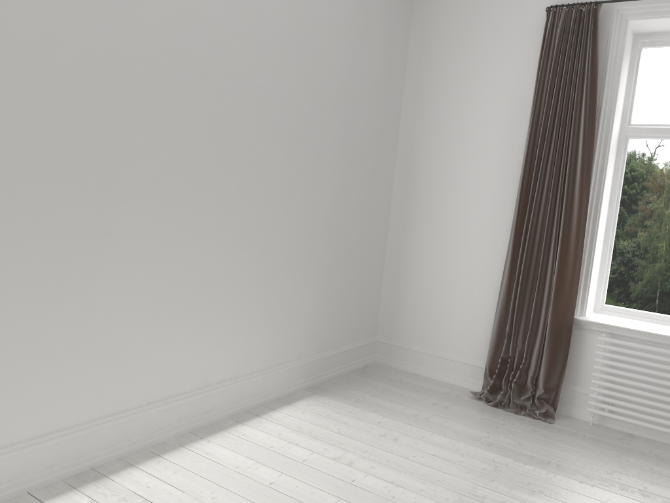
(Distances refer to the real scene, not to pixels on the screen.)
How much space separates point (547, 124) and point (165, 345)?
110 inches

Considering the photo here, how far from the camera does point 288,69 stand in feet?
11.1

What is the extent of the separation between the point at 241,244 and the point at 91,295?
36.9 inches

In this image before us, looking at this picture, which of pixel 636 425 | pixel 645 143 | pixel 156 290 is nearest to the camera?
pixel 156 290

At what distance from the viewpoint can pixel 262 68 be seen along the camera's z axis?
3.19 m

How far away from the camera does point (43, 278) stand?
7.57 ft

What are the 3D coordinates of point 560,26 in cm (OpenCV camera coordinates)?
(148, -147, 381)

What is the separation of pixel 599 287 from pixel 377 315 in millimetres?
1662

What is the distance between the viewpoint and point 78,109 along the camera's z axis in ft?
7.65

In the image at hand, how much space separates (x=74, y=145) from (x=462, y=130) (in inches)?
112

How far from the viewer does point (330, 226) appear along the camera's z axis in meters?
3.96

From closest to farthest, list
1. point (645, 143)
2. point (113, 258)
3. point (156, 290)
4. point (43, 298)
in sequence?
point (43, 298) → point (113, 258) → point (156, 290) → point (645, 143)

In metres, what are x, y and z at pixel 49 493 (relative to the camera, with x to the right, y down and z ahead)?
(-1.16, 0.98, 2.36)

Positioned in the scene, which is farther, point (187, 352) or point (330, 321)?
point (330, 321)

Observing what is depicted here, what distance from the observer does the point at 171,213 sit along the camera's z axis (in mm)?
2802

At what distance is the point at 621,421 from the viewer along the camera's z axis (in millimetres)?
3744

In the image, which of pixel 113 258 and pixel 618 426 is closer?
pixel 113 258

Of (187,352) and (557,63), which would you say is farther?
(557,63)

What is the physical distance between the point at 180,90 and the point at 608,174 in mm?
2814

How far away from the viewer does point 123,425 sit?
2.72 metres

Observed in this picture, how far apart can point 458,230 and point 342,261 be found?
0.92m

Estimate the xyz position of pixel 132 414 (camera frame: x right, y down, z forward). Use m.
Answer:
(-0.96, 0.77, 2.76)

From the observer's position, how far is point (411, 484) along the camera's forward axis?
274 centimetres
